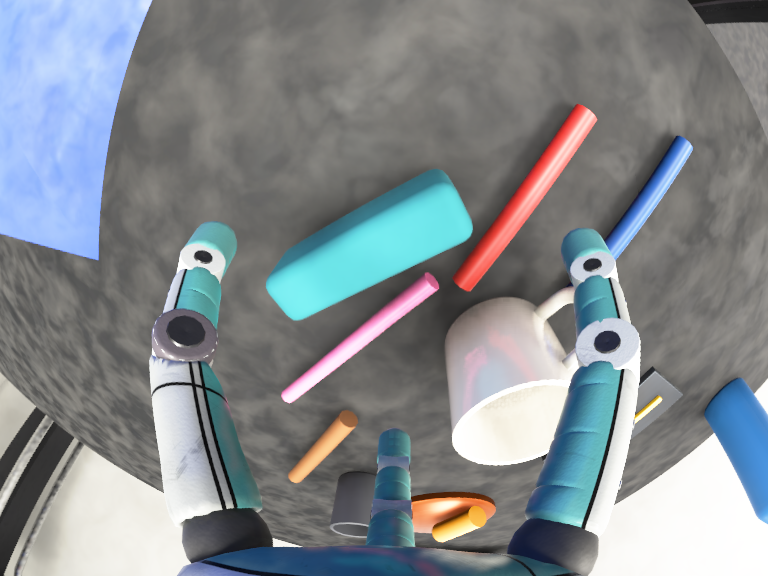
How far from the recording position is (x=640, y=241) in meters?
0.201

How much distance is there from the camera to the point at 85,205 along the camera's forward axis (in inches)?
7.80

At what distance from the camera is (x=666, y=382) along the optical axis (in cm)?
27.2

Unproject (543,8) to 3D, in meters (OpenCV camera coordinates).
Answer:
(0.094, -0.164, 0.129)

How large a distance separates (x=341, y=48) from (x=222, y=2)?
8.8 centimetres

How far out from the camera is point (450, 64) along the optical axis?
155 millimetres

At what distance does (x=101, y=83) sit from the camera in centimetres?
14.6

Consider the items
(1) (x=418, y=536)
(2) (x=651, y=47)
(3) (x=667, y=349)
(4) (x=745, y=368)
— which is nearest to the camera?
(2) (x=651, y=47)

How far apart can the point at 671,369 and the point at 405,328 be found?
12.63 inches

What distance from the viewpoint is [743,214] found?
0.173 m

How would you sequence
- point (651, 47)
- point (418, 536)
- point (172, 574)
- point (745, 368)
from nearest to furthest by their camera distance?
point (651, 47)
point (745, 368)
point (418, 536)
point (172, 574)

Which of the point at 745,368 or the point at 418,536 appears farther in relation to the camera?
the point at 418,536

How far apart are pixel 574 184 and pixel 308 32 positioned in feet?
0.623

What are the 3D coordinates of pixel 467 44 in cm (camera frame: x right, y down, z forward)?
(4.7, -13.7, 14.8)

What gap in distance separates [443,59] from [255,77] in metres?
0.111

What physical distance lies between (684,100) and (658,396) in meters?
0.315

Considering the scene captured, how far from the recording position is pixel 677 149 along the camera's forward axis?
0.150 m

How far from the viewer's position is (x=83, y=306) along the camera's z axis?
266 millimetres

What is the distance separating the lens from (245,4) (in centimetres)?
13.5

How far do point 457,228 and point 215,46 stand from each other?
18.6cm

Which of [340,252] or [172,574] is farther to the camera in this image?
[172,574]

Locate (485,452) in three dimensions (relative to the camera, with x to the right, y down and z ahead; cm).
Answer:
(7.1, 11.5, 20.5)

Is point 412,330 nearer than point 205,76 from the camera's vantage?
No
